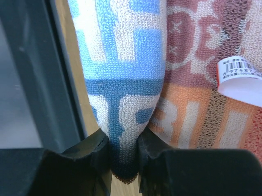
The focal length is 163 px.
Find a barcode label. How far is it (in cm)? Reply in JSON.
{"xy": [239, 75], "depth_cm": 8.1}
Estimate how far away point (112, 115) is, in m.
0.096
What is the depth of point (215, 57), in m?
0.104
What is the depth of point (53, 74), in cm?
21.6
